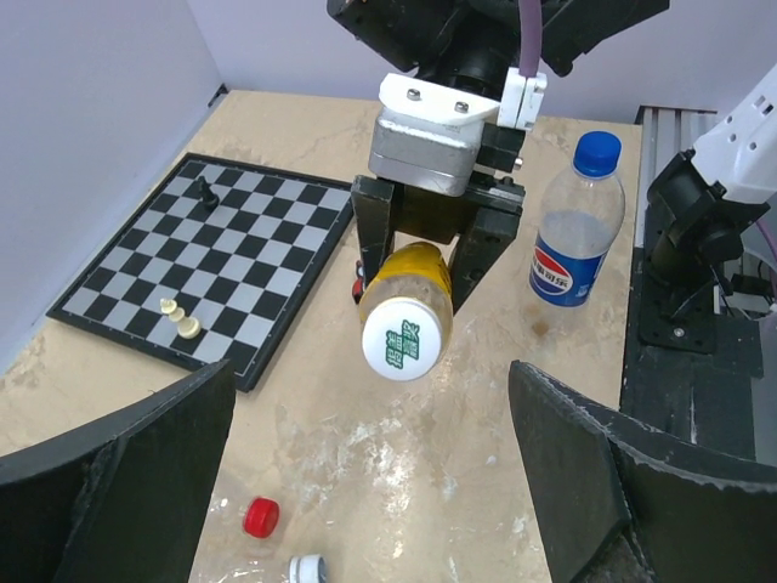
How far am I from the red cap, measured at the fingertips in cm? 32.7
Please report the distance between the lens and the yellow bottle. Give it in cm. 17.3
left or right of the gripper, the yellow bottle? right
